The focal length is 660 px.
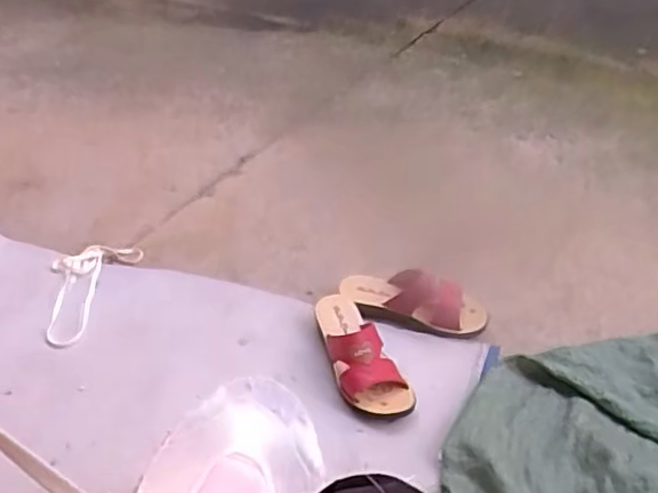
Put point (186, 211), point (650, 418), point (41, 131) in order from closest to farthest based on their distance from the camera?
point (650, 418) → point (186, 211) → point (41, 131)

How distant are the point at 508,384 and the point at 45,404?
0.654 metres

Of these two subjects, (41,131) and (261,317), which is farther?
(41,131)

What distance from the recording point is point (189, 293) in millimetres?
1109

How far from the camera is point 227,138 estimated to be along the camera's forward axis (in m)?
1.502

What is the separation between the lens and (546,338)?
0.986 m

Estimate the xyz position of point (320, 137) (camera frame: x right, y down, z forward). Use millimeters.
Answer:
(-20, -251, 1519)

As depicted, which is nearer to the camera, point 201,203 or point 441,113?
point 201,203

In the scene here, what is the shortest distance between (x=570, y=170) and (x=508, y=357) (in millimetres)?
580

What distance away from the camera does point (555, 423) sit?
866 mm

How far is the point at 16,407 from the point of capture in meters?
0.922

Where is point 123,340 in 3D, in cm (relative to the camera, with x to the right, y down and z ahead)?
(-32.7, 15.0, 104.7)

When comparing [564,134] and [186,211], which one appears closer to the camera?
[186,211]

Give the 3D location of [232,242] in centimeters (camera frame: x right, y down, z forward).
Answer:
(-17.6, -0.7, 120.0)

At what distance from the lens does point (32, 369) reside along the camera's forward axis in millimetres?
990

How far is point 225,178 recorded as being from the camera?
1364mm

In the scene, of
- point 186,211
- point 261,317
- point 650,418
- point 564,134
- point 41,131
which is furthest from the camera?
point 41,131

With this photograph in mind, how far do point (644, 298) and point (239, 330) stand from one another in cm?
64.8

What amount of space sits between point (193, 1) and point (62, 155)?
0.849 m

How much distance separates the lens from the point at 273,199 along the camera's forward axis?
1.304 m

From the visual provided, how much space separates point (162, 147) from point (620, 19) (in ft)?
4.143

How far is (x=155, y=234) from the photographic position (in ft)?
3.999

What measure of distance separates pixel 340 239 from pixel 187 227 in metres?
0.291
